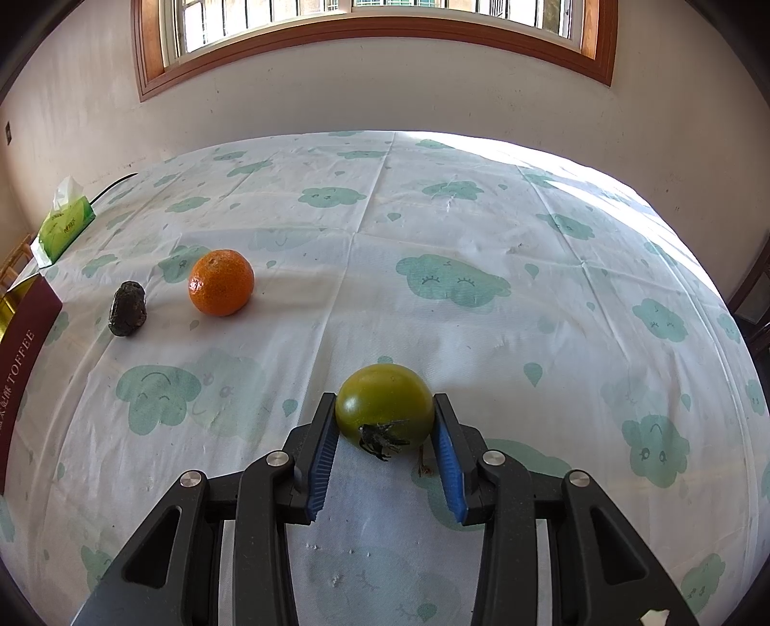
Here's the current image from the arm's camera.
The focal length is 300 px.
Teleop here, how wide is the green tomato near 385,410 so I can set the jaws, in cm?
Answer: 3.5
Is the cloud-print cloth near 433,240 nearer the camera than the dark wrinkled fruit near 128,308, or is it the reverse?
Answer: dark wrinkled fruit
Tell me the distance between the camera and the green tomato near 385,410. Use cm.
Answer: 9.5
